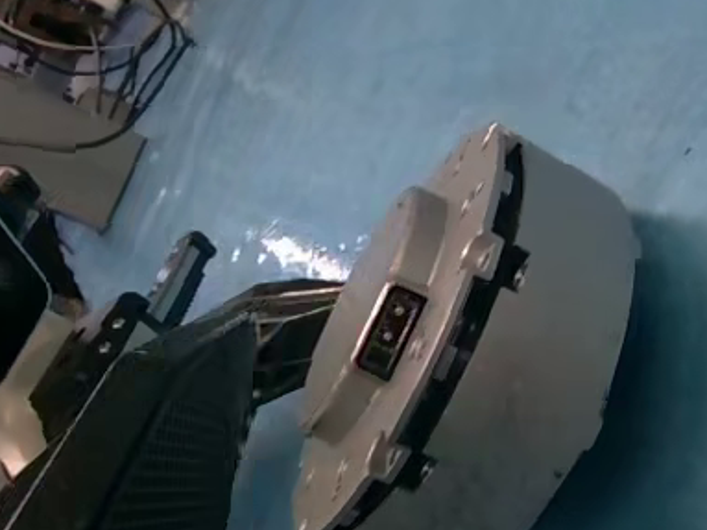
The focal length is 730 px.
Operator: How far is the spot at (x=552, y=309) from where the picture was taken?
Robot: about 11.4 cm
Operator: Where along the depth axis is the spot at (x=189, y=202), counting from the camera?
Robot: about 54.9 cm
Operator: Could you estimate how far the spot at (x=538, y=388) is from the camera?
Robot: about 11.8 cm
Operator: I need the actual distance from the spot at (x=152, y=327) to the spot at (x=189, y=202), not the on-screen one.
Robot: about 32.7 cm
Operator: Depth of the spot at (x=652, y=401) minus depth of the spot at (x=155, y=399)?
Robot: about 6.9 cm
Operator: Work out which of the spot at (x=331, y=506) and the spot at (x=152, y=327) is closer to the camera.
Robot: the spot at (x=331, y=506)
